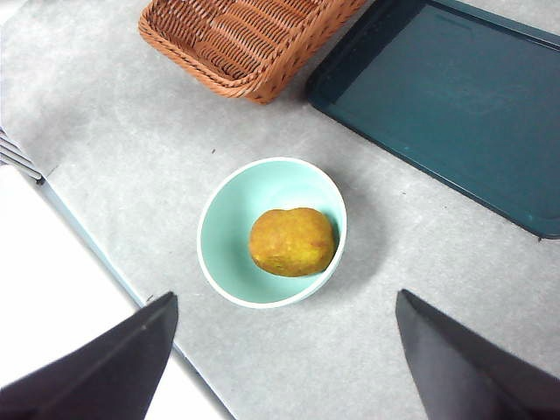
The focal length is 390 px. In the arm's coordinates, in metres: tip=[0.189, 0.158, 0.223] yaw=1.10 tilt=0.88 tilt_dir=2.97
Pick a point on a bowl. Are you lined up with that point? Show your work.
Bowl: pixel (229, 220)
Going straight down, the gripper lands at: (374, 362)
Offset right in the image: about -0.109 m
Offset up in the image: about 0.114 m
Image right, in the arm's axes = (cos(yaw), sin(yaw)) = (cos(1.10), sin(1.10)) = (0.454, 0.891)
Image up, in the arm's axes = (-sin(yaw), cos(yaw)) = (-0.891, 0.454)
Move = offset right * image right + offset up * image up = -0.109 * (0.454, 0.891) + 0.114 * (-0.891, 0.454) = (-0.151, -0.045) m
Target = tip + move = (0.189, 0.158) + (-0.151, -0.045) = (0.038, 0.113) m
Length of the move = sqrt((-0.151)^2 + (-0.045)^2) = 0.158 m
Lined up (within 0.02 m)? 0.158 >= 0.02, so no
